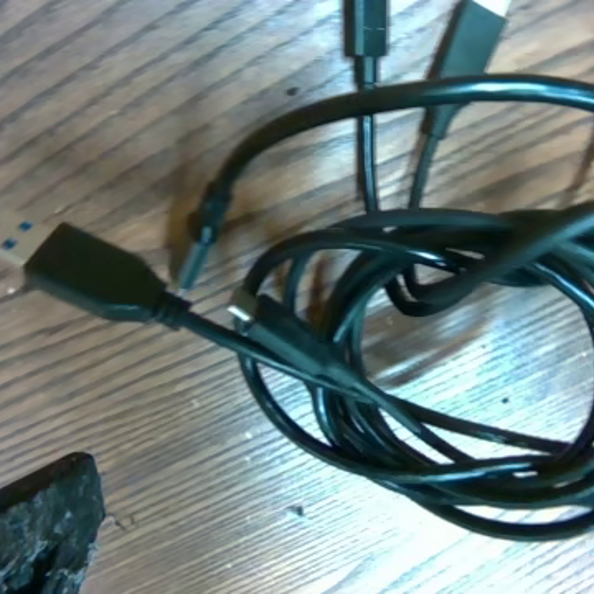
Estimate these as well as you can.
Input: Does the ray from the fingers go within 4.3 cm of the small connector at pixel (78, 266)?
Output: No.
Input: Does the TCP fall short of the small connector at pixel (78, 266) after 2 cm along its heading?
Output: Yes.
